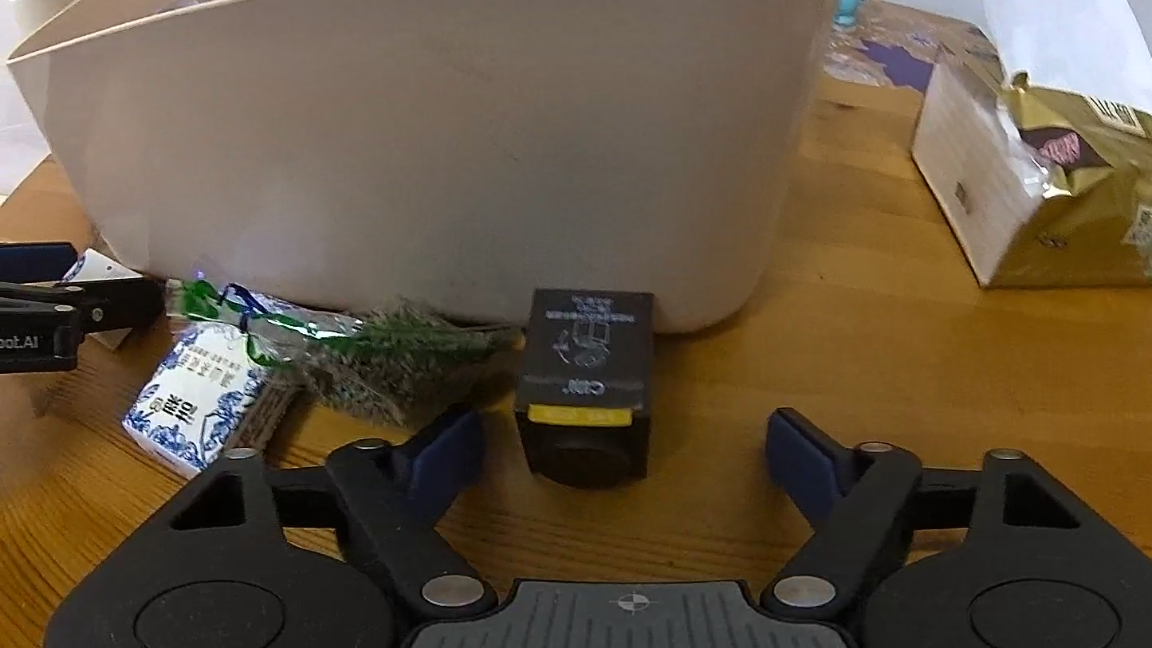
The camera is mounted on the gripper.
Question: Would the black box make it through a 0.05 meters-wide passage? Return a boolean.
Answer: True

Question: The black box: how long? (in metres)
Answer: ~0.051 meters.

